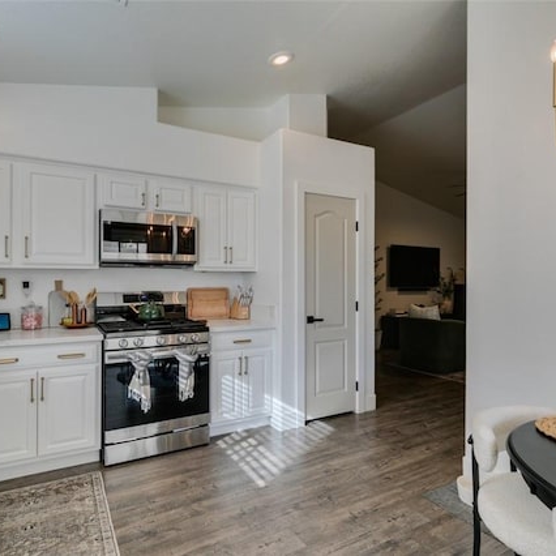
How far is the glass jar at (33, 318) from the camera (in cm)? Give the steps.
Edge pixels: (31, 303), (31, 330)
True size ~ 21.3 cm
Apparent size = 330 - 303 = 27 px
Focal length ~ 390 px
Distance = focal length * true size / apparent size = 390 * 21.3 / 27 = 307.7 cm
